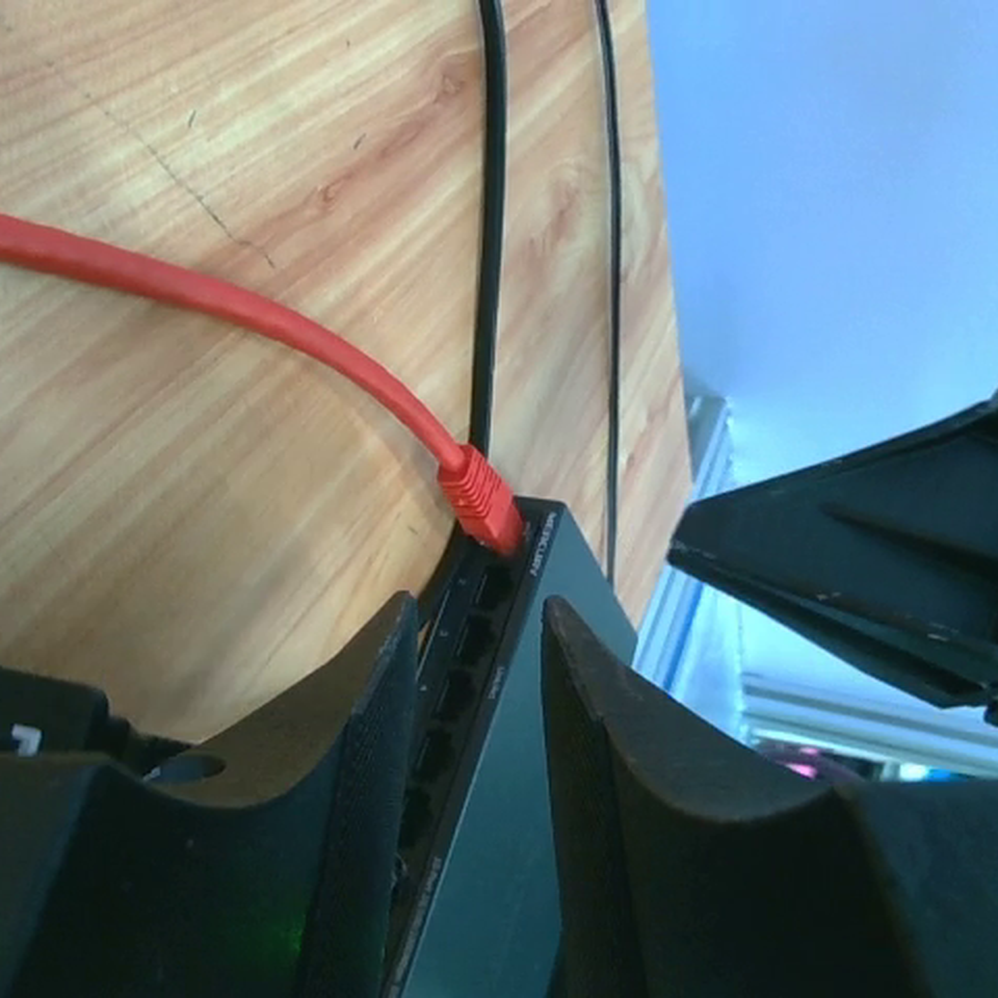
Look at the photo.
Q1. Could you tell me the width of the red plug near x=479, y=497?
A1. 1.5 cm

